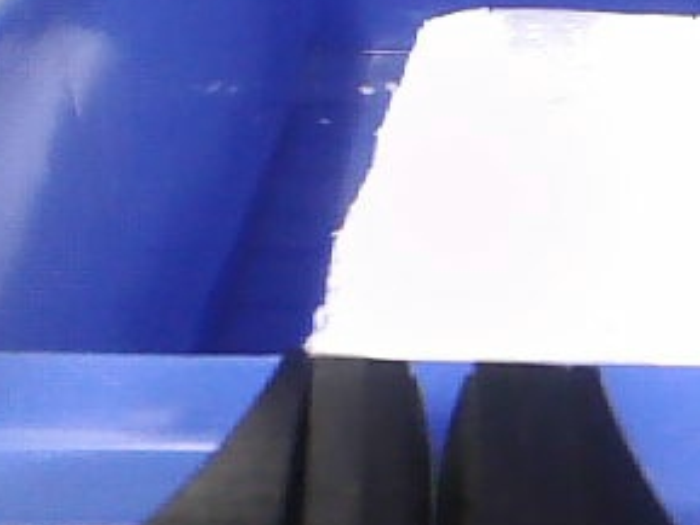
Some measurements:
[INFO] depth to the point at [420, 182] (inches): 14
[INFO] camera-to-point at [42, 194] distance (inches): 10
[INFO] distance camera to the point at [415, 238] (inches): 13
